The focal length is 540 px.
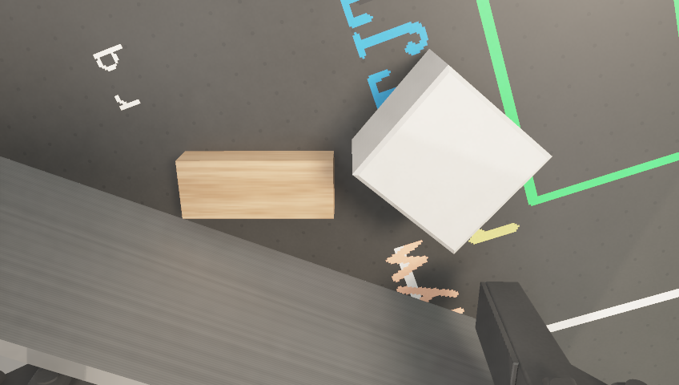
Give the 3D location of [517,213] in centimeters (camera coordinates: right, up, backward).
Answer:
(5.6, -0.7, -17.0)

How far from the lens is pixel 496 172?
0.13 meters

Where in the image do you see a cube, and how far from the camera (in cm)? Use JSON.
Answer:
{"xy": [443, 153], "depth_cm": 12.8}

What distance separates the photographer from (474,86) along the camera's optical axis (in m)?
0.16

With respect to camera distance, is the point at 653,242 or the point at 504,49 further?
the point at 653,242

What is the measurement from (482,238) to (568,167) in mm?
34

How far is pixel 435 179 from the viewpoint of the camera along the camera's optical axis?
0.428 feet

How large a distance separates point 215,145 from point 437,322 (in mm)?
89

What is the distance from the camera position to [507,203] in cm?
16.9

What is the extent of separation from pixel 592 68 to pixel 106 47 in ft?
0.45

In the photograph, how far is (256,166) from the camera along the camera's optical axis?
156mm

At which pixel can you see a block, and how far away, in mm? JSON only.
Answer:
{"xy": [256, 184], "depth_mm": 158}

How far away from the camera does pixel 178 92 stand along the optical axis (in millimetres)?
158

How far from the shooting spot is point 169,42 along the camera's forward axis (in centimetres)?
15.3

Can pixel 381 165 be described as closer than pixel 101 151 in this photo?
Yes

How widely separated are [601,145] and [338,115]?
0.260 ft

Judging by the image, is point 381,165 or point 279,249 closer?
point 381,165

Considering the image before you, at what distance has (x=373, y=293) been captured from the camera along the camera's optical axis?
17.4cm

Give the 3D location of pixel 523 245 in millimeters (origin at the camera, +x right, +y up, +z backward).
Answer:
(59, -17, -174)
